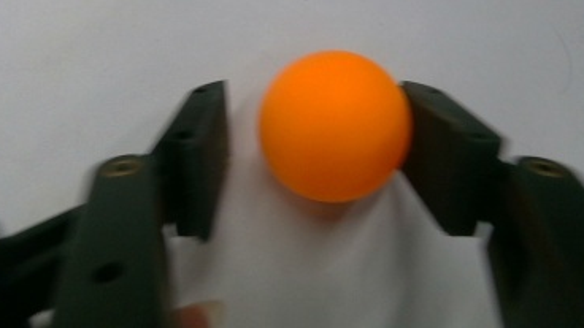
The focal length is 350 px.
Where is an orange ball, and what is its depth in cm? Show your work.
Pixel: (335, 114)
Endpoints: (280, 73), (386, 180)
Size in pixels = √((386 - 280)² + (180 - 73)²) = 151 px
True size ≈ 3.7 cm
Distance from the camera = focal length × true size / size in pixels = 350 × 3.7 / 151 = 8.6 cm
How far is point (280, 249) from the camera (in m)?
0.098
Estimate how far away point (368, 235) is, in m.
0.103
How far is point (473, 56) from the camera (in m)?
0.137
